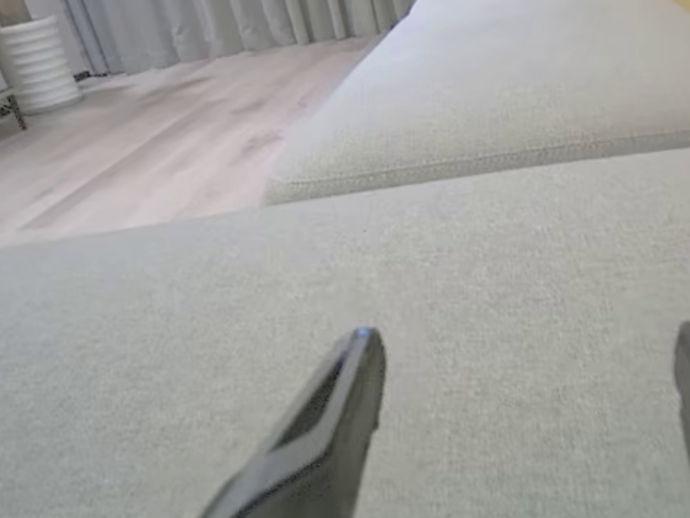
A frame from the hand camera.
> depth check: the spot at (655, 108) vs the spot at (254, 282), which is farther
The spot at (655, 108).
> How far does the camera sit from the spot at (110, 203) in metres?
2.01 meters.
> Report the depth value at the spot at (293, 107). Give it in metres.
2.57 meters.
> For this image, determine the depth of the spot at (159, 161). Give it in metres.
2.30 meters.
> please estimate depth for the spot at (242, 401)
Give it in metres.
0.30 meters.
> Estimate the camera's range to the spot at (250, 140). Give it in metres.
2.29 meters.
